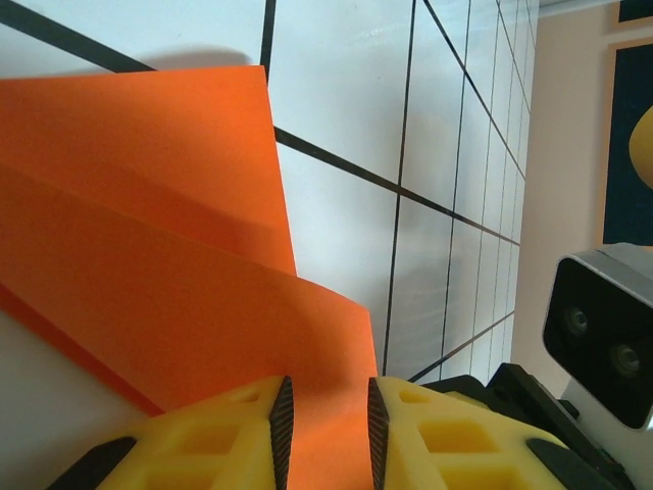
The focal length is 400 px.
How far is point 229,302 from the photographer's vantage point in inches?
3.55

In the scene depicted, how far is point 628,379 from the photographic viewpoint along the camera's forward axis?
11.9cm

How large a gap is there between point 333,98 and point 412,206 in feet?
0.289

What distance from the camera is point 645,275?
0.381 ft

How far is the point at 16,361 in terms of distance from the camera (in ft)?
0.208

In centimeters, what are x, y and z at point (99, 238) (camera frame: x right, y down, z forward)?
(-3.8, -0.2, 6.8)

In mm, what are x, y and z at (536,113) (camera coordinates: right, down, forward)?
(353, -223, 667)

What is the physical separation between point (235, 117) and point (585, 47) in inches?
30.10

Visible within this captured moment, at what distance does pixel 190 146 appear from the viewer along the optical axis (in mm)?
85

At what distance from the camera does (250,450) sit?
0.204ft

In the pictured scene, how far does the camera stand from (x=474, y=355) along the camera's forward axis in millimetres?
374

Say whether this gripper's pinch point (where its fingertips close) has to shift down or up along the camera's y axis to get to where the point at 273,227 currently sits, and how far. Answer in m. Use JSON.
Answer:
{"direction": "up", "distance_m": 0.040}

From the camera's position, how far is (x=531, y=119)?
26.39 inches

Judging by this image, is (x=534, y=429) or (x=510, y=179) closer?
(x=534, y=429)

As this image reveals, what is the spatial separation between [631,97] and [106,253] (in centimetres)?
78.3

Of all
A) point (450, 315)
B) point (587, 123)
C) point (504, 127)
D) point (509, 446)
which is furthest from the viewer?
point (587, 123)

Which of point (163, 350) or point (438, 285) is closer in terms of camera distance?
point (163, 350)

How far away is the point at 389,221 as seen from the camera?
0.184 m

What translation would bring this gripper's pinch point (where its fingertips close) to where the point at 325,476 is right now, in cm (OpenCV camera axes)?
(-0.1, 3.6, 2.9)

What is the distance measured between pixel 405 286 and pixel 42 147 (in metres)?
0.172

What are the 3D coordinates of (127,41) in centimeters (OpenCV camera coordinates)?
(-3.7, -3.9, 7.5)

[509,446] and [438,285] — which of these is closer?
[509,446]

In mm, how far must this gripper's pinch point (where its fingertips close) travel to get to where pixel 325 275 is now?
53

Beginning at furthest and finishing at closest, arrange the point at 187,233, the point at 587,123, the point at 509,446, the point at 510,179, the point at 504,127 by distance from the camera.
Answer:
the point at 587,123
the point at 510,179
the point at 504,127
the point at 187,233
the point at 509,446

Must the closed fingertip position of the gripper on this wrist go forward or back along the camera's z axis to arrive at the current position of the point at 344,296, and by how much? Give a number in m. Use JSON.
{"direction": "forward", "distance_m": 0.058}

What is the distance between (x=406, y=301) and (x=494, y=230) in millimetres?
245

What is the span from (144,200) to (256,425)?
4.6 centimetres
